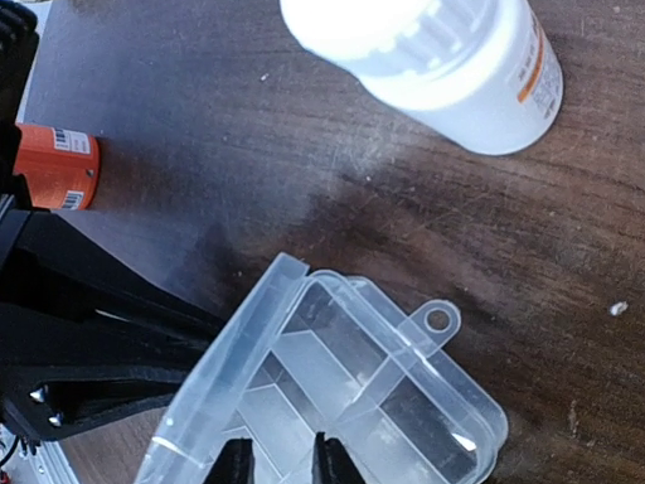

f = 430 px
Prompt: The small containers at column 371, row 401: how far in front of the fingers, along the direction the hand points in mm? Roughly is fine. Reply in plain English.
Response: 14 mm from the fingertips.

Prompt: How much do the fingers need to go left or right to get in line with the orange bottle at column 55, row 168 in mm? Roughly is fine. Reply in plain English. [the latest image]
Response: For the orange bottle at column 55, row 168: 137 mm left.

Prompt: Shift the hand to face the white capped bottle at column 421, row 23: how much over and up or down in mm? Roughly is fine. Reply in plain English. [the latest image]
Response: Translate 15 mm right and 91 mm up.

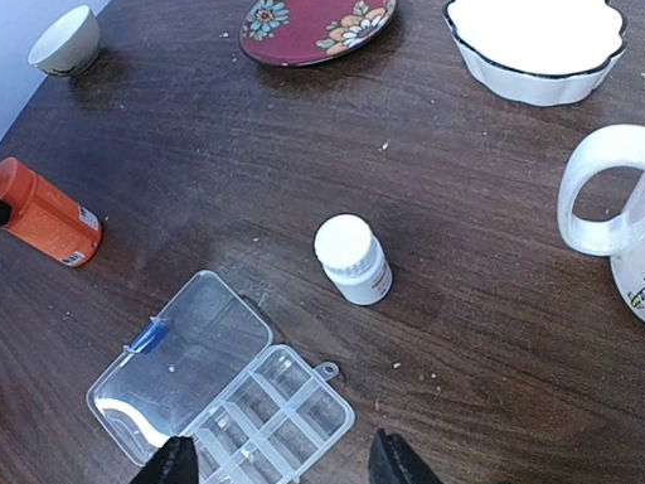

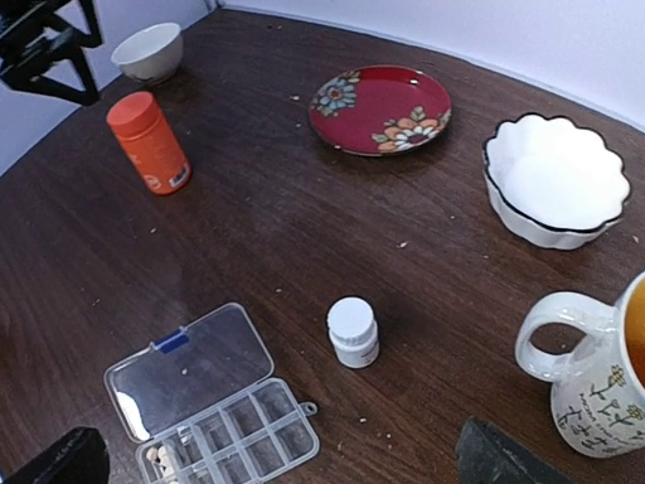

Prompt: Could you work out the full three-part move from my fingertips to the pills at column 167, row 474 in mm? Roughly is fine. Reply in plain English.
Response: Move 84 mm left, 194 mm down and 118 mm forward.

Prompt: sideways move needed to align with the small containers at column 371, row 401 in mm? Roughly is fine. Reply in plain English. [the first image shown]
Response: Close to 23 mm right.

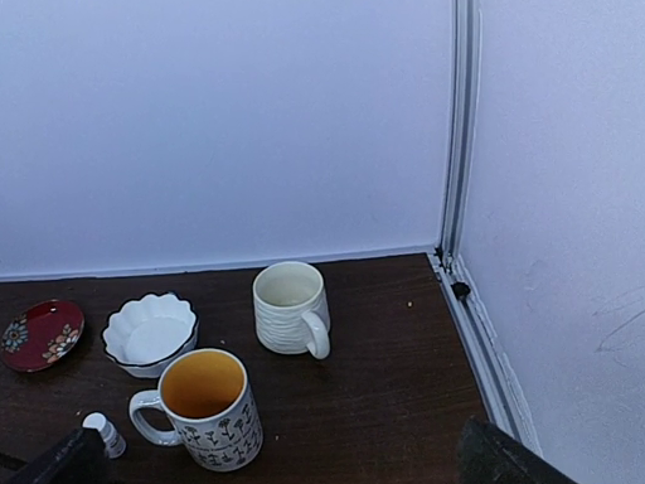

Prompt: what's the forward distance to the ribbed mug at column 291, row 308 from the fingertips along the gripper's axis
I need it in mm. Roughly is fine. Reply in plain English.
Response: 361 mm or so.

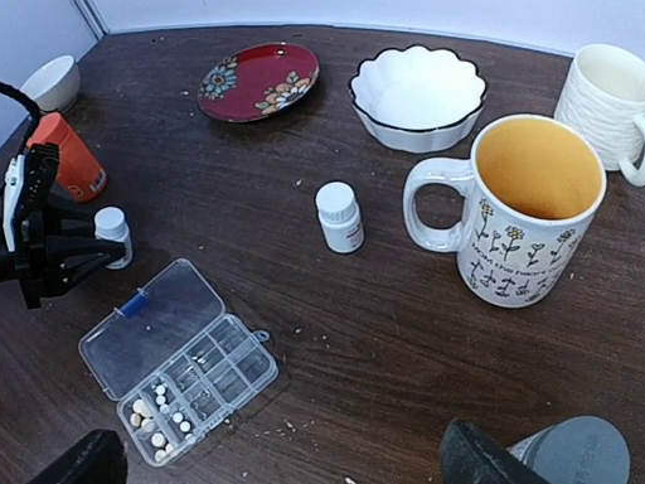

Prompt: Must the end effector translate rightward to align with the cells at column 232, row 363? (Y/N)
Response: N

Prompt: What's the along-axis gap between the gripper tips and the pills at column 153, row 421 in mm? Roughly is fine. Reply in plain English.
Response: 158 mm from the fingertips.

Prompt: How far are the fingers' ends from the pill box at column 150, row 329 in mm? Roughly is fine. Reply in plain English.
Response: Around 292 mm, I'd say.

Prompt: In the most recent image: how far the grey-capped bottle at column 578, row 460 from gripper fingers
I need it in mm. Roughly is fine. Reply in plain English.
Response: About 151 mm from the grey-capped bottle at column 578, row 460.

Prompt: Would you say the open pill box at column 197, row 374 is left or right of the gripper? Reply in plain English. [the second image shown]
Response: It's left for the open pill box at column 197, row 374.

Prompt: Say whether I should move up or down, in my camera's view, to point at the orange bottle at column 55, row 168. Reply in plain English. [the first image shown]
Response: Move the hand up.

